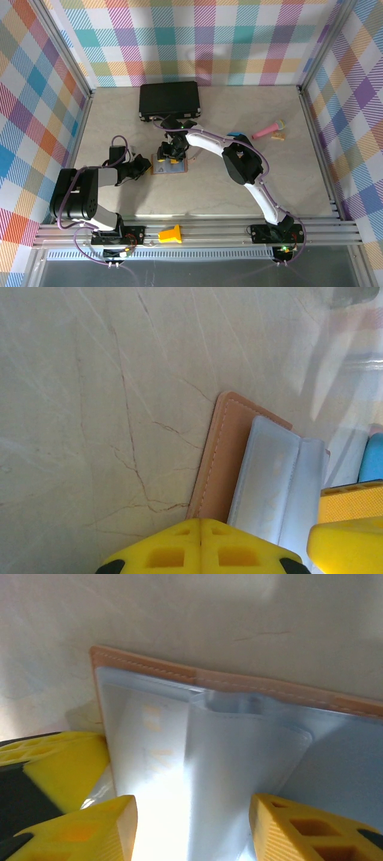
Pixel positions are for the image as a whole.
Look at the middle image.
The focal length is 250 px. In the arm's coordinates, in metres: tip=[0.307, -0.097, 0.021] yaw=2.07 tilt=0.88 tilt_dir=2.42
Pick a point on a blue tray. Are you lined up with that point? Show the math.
Blue tray: pixel (382, 457)
Where the gripper would land if it went straight down: (190, 528)
Offset right in the image ≈ 0.343 m
Offset up in the image ≈ -0.037 m (as if seen from straight overhead; perspective puts the point's pixel above the landing spot)
Image right, in the arm's axes = (cos(yaw), sin(yaw)) = (cos(2.07), sin(2.07)) = (-0.479, 0.878)
Image up, in the arm's axes = (-sin(yaw), cos(yaw)) = (-0.878, -0.479)
Move = offset right × image right + offset up × image up = 0.343 × (-0.479, 0.878) + (-0.037) × (-0.878, -0.479) = (-0.132, 0.319) m
New position = tip + move = (0.307, -0.097) + (-0.132, 0.319) = (0.175, 0.222) m
Length of the move = √((-0.132)² + 0.319²) = 0.345 m
Lined up (within 0.02 m)? 0.345 ≥ 0.02, so no
